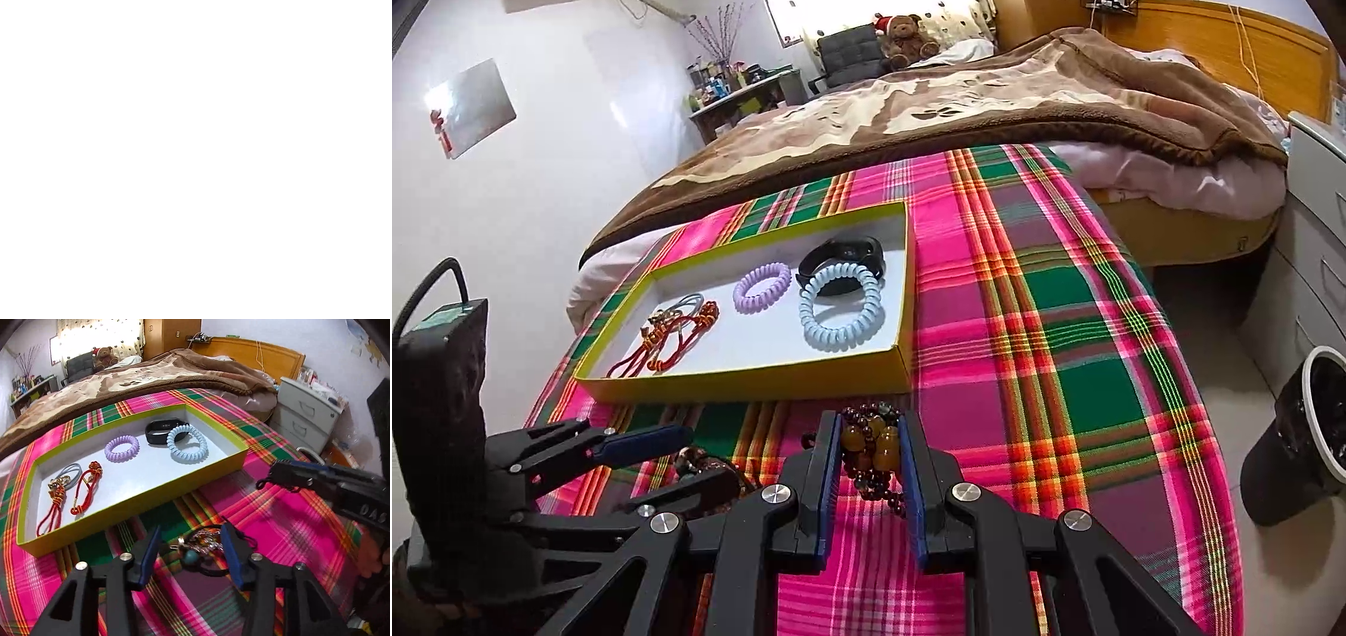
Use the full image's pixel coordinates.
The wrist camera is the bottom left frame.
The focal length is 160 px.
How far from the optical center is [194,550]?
118mm

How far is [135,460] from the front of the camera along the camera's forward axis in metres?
0.187

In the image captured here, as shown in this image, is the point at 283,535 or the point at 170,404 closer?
the point at 283,535

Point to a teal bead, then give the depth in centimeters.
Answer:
(192, 556), 11.2 centimeters

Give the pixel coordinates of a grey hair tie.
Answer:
[71,474]

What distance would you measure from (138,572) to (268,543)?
0.118 metres

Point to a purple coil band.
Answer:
(122, 445)

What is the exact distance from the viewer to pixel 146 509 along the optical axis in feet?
0.460

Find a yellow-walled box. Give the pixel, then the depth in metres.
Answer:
(132, 501), 0.118 metres

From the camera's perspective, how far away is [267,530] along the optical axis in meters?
0.137

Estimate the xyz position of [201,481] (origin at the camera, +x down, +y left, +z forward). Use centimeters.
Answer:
(0.4, -0.6, 15.6)

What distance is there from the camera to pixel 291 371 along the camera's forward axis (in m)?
0.810

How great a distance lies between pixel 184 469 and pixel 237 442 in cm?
7.2

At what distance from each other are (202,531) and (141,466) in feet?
0.349

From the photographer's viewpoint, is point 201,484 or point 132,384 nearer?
point 201,484

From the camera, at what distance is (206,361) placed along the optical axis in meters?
0.969

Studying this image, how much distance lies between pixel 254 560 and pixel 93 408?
0.552 meters

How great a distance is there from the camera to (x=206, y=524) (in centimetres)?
13.9

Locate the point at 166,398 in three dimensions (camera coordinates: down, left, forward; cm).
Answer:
(-19.8, 6.9, 34.7)

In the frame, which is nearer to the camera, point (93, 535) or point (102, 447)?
point (93, 535)

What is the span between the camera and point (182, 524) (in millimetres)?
138

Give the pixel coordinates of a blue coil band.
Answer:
(188, 445)

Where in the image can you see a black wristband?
(165, 430)
